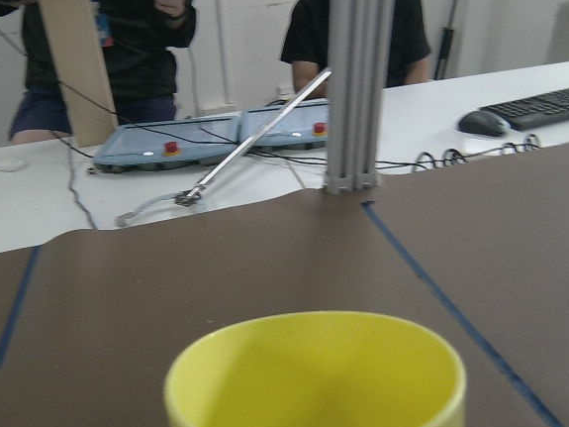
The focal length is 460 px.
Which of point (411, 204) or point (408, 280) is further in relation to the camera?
point (411, 204)

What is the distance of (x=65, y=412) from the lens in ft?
1.171

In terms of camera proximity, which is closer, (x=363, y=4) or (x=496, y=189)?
(x=363, y=4)

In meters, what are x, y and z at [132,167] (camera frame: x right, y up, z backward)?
(-0.288, 0.086, -0.866)

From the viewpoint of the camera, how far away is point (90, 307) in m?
0.459

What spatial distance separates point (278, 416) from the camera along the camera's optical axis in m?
0.143

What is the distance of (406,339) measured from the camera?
13.5 centimetres

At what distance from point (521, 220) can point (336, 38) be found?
0.302 metres

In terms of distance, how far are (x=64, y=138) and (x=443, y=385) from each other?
3.444 feet

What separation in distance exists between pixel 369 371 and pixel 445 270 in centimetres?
35.9

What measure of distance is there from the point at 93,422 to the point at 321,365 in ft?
0.911

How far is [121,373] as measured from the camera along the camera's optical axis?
1.270ft

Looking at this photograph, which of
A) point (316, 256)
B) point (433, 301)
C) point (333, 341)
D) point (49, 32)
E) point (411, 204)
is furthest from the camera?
point (49, 32)

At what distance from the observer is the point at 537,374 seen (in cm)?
36.0

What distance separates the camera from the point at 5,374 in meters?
0.391

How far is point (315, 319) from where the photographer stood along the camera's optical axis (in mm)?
150

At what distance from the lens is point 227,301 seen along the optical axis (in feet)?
1.493

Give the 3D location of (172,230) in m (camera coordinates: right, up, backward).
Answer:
(-0.139, -0.021, -0.571)

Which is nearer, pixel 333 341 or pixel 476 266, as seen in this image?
pixel 333 341

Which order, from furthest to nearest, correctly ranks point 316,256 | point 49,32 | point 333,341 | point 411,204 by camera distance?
point 49,32 → point 411,204 → point 316,256 → point 333,341

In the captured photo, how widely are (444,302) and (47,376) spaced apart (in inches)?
14.07

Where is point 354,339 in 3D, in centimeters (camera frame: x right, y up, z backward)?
(2.2, -3.9, -14.4)

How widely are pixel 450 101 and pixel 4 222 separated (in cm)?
100.5
